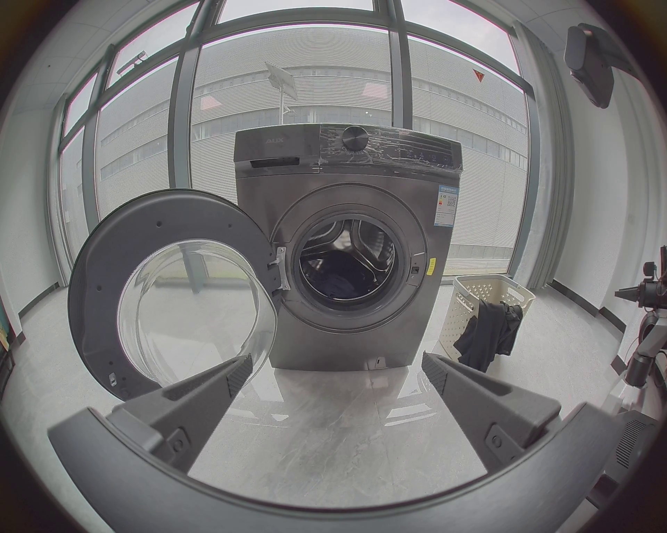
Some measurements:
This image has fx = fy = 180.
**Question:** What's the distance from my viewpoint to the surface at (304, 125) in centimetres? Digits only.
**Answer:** 34.7

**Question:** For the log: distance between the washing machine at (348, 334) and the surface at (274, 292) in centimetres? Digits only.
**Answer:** 29.0

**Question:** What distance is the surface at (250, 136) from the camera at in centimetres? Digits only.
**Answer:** 34.7

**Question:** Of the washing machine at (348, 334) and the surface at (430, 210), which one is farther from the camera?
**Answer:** washing machine at (348, 334)

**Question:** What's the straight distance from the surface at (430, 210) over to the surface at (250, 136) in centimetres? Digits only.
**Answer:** 48.2

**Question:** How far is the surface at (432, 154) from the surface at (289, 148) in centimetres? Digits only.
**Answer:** 34.3

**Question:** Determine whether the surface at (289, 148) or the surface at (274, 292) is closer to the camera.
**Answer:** surface at (289, 148)

